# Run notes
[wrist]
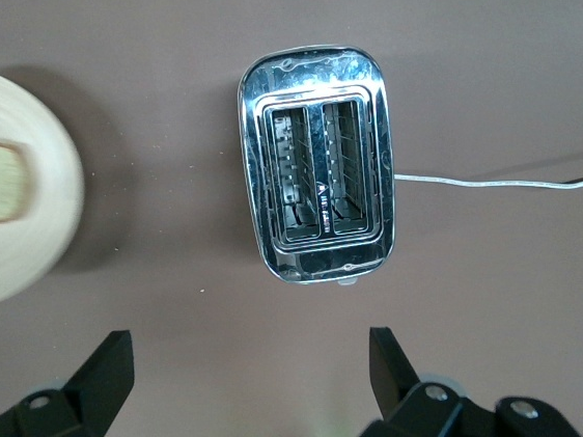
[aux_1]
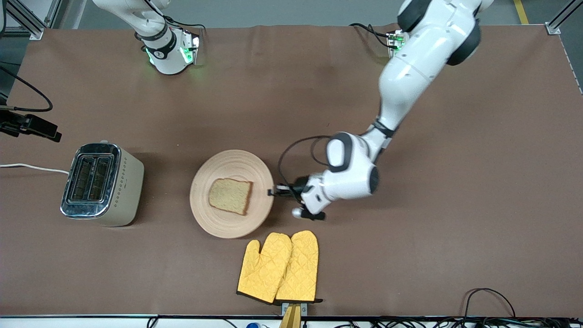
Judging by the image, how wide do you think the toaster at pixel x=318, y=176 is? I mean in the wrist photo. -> 15.6 centimetres
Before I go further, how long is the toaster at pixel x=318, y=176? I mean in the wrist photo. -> 25.6 centimetres
